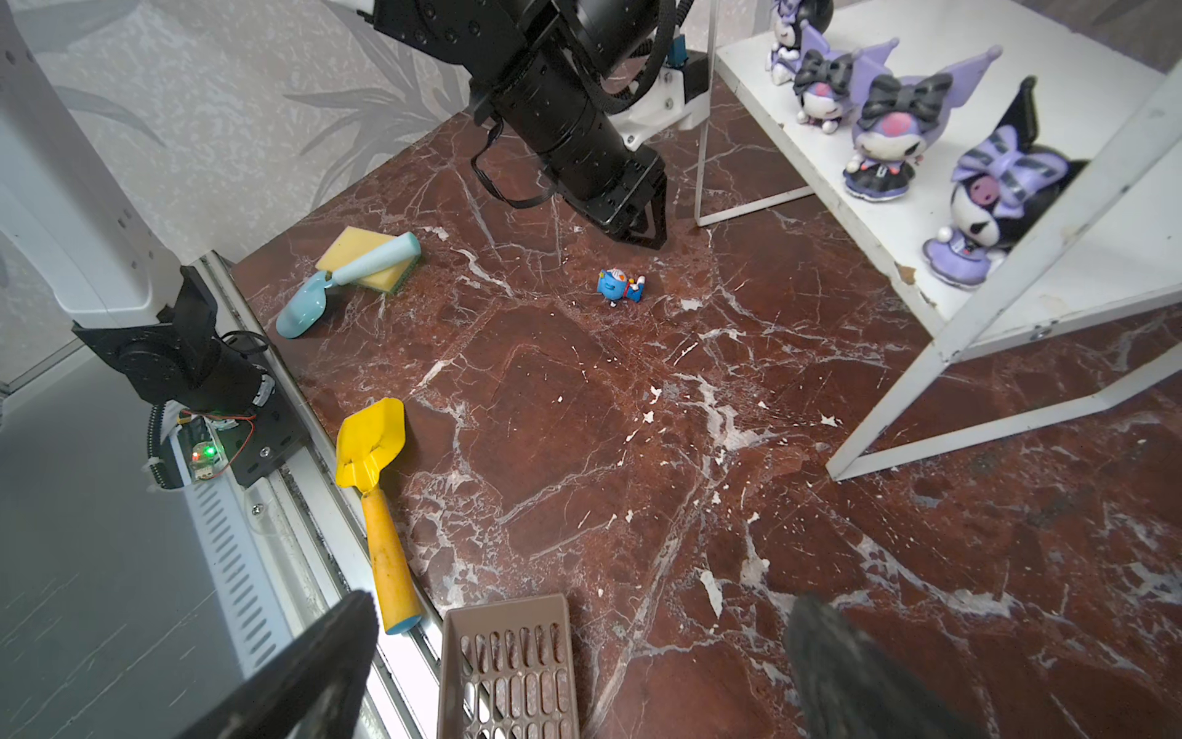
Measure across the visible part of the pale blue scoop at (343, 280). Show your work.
Physical size ≈ 20.1 cm
Opposite edges: (276, 325), (413, 234)
Size in the image = √((413 - 276)² + (325 - 234)²) = 164 px
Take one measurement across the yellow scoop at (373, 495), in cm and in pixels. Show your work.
Physical size ≈ 18.9 cm
Opposite edges: (366, 408), (386, 632)
Size in the image = √((386 - 366)² + (632 - 408)²) = 225 px
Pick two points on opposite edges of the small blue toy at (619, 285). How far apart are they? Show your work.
Physical size ≈ 4.5 cm
Opposite edges: (598, 281), (642, 290)
Size in the image = √((642 - 598)² + (290 - 281)²) = 45 px
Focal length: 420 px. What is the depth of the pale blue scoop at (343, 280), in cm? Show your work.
Distance from the camera = focal length × physical size / size in the image = 420 × 20.1 / 164 = 51.5 cm
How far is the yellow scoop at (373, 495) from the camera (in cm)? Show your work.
Distance from the camera = focal length × physical size / size in the image = 420 × 18.9 / 225 = 35.3 cm
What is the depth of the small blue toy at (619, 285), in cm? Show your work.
Distance from the camera = focal length × physical size / size in the image = 420 × 4.5 / 45 = 42.0 cm
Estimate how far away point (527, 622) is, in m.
0.29
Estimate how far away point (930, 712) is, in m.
0.06
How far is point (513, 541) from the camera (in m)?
0.33
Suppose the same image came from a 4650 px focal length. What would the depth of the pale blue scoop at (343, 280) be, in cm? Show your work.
Distance from the camera = focal length × physical size / size in the image = 4650 × 20.1 / 164 = 569.9 cm
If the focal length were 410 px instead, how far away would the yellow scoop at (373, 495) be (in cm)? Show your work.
Distance from the camera = focal length × physical size / size in the image = 410 × 18.9 / 225 = 34.4 cm
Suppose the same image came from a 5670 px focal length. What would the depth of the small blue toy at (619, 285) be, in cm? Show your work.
Distance from the camera = focal length × physical size / size in the image = 5670 × 4.5 / 45 = 567.0 cm
